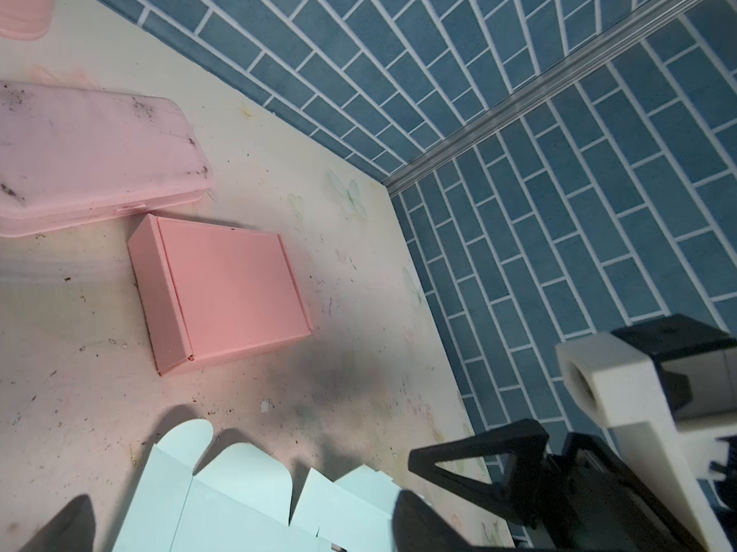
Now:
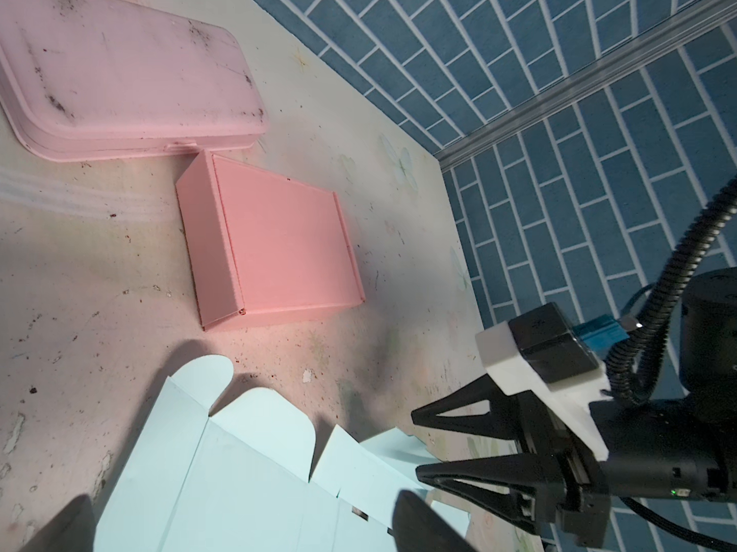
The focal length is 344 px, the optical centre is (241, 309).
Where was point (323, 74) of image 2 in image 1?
[268, 122]
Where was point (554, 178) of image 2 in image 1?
[488, 198]
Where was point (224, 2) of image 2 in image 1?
[169, 70]
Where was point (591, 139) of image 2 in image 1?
[514, 163]
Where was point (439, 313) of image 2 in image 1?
[395, 330]
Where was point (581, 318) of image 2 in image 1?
[524, 323]
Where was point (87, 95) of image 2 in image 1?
[36, 178]
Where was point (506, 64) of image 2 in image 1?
[432, 102]
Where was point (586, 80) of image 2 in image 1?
[505, 111]
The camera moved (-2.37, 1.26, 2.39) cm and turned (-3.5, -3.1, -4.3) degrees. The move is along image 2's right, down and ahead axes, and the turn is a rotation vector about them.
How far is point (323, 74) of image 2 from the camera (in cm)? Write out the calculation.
Match in image 1: (268, 122)
Lens distortion: small, but non-square pixels can throw off triangulation
Depth ≈ 47.3 cm
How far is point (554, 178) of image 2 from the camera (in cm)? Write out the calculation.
Match in image 1: (488, 198)
Lens distortion: small, but non-square pixels can throw off triangulation
Depth ≈ 64.5 cm
